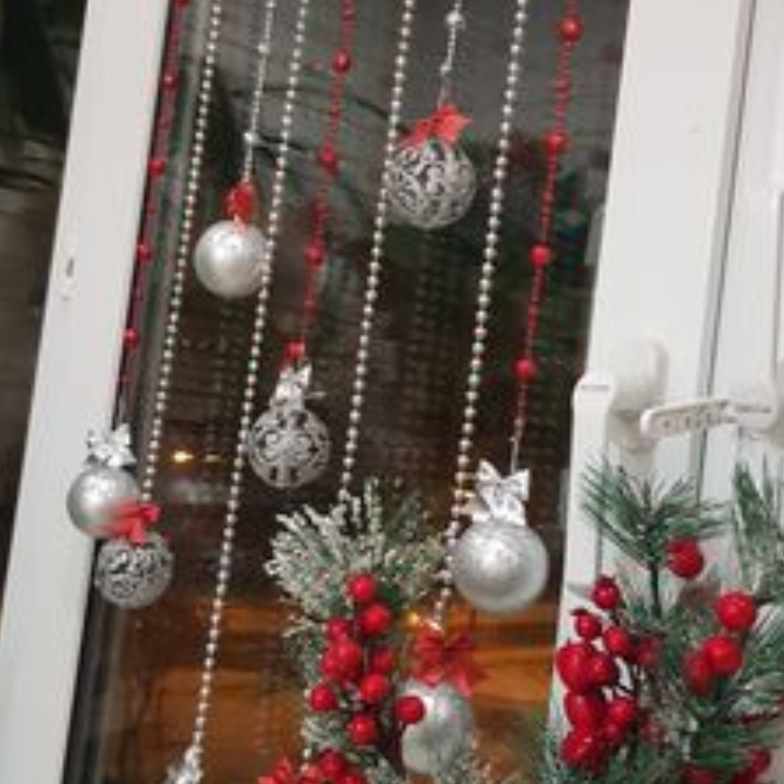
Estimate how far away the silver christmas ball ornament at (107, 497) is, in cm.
111.3
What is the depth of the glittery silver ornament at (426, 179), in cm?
94.5
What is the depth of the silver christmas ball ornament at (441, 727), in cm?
85.6
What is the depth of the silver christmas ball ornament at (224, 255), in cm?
106.3
